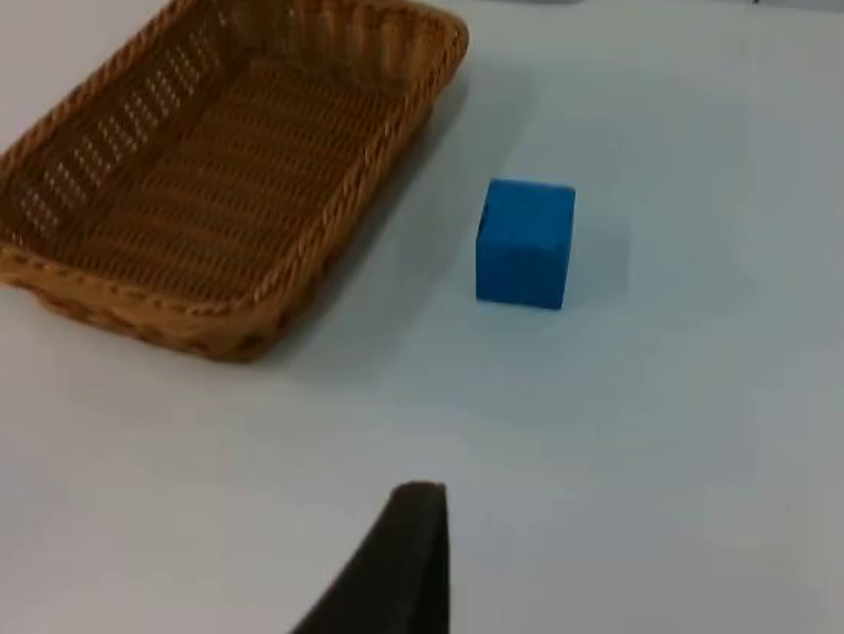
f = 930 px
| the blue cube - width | 0.049 m |
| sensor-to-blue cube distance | 0.493 m |
